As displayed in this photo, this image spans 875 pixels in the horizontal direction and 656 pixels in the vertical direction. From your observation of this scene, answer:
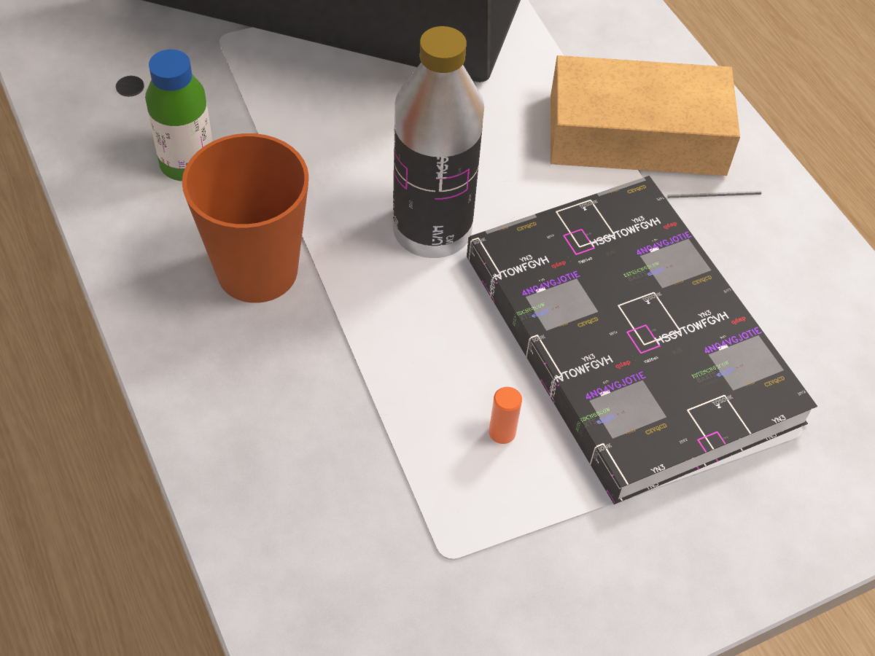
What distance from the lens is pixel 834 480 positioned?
2.801ft

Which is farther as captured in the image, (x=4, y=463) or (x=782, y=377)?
(x=4, y=463)

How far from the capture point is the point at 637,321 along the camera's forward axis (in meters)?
0.89

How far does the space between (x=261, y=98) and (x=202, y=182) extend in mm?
182

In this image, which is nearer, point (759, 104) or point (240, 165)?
point (240, 165)

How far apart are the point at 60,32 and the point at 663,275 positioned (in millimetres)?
560

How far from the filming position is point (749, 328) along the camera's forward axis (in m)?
0.89

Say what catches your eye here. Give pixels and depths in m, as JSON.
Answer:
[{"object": "coin", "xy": [130, 86], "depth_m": 1.039}]

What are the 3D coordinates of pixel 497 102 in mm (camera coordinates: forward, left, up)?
(1045, -50, 189)

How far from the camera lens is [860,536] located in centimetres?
83.0

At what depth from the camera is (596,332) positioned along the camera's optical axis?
88.4 centimetres

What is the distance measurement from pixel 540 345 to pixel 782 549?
0.21 meters

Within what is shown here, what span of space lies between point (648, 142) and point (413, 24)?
0.695ft

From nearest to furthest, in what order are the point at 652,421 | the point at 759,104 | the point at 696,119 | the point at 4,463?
the point at 652,421
the point at 696,119
the point at 4,463
the point at 759,104

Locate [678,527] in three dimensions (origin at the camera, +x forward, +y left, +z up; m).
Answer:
(0.829, -0.160, -0.132)

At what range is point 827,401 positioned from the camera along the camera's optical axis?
89.1cm

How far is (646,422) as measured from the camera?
33.19 inches

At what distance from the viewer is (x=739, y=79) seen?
201.4 centimetres
